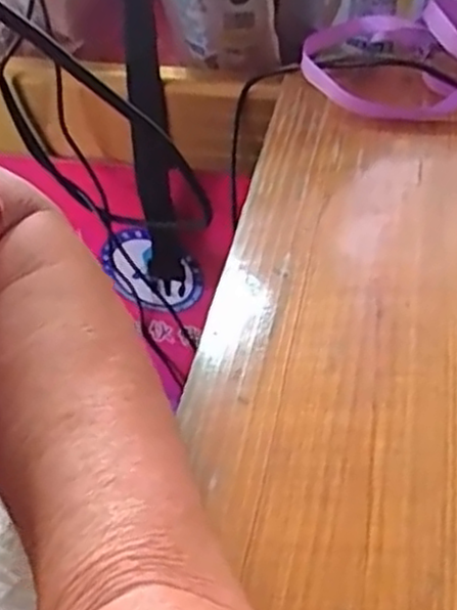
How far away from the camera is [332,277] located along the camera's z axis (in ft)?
0.99

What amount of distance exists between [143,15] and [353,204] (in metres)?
0.21

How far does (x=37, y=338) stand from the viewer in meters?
0.24

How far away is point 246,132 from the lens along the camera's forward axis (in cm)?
50.1

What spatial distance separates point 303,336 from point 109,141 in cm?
30.1

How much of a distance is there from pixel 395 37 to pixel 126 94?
0.597 ft

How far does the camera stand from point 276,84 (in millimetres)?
455

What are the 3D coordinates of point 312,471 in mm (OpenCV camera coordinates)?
(28, 55, 238)

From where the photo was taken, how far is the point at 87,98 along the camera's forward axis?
0.51 m

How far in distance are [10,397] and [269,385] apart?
91 mm

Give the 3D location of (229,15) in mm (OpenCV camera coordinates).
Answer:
(2, -186, 496)

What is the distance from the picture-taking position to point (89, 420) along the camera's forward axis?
20.6cm

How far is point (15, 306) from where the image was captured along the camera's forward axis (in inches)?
9.63

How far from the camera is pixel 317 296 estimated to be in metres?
0.30

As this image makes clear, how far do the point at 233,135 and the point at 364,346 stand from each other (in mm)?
261

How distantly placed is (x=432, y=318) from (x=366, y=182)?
0.10 m

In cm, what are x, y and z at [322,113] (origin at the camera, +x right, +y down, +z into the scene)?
(5.2, -10.3, 40.7)

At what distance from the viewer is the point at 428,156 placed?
35.9 cm
